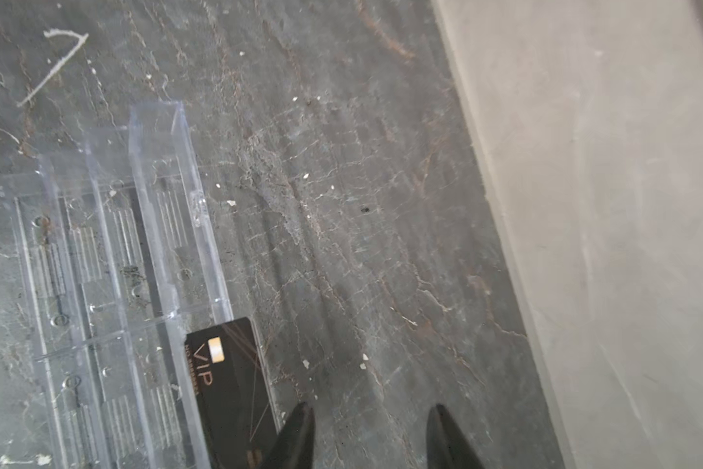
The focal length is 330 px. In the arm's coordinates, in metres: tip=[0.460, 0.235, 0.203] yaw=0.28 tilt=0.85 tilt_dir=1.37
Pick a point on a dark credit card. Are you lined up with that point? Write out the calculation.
Dark credit card: pixel (228, 383)
Going straight down, the gripper lands at: (255, 362)
Gap right in the picture ≈ -0.028 m
Gap up in the picture ≈ 0.000 m
Picture right, in the arm's axes = (cos(yaw), sin(yaw)) = (cos(0.28), sin(0.28)) = (0.961, 0.276)
Picture up, in the arm's axes = (-sin(yaw), cos(yaw)) = (-0.276, 0.961)
Move = gap right × picture right + gap up × picture up = -0.028 × (0.961, 0.276) + 0.000 × (-0.276, 0.961) = (-0.027, -0.008) m
Goal = tip + move = (0.460, 0.235) + (-0.027, -0.008) = (0.433, 0.227) m
Distance to move = √((-0.027)² + (-0.008)²) = 0.028 m
Lined up (within 0.02 m)? 0.028 ≥ 0.02, so no
